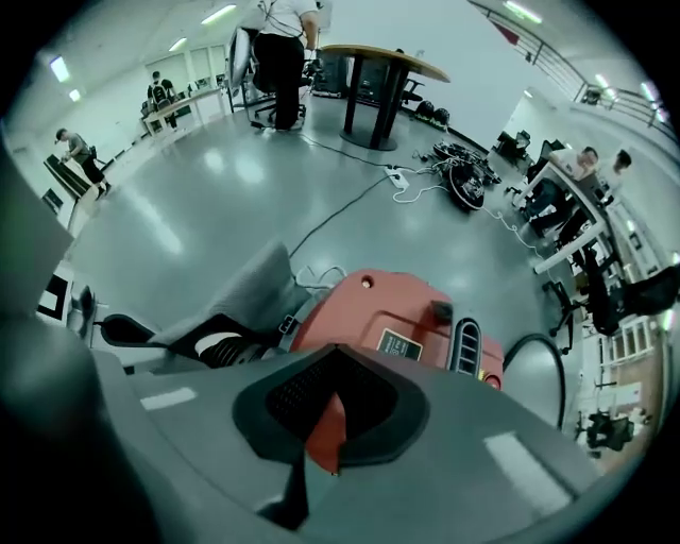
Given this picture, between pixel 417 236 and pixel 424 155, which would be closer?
pixel 417 236

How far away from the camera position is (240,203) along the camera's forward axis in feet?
2.39

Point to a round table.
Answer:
(388, 64)

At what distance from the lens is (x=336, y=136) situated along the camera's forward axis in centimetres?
120.6

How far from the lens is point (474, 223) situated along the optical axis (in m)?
0.88

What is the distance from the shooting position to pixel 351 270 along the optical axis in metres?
0.62

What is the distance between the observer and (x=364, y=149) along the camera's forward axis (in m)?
1.12

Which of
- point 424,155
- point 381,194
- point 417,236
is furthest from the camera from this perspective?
point 424,155

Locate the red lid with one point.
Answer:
(383, 308)

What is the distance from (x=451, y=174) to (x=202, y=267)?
156.7cm

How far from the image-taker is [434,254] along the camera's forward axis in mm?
703

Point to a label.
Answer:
[397,344]

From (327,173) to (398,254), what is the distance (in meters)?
0.65

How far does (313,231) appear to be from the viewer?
68.5 cm

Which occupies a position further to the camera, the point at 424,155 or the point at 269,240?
the point at 424,155

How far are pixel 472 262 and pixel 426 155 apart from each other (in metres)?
1.12

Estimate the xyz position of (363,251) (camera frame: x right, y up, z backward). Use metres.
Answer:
(0.111, 0.067, -0.663)

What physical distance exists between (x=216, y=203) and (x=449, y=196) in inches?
59.38

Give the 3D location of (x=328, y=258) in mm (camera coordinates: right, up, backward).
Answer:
(-33, 34, -630)

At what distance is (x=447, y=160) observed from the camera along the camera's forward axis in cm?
105.0
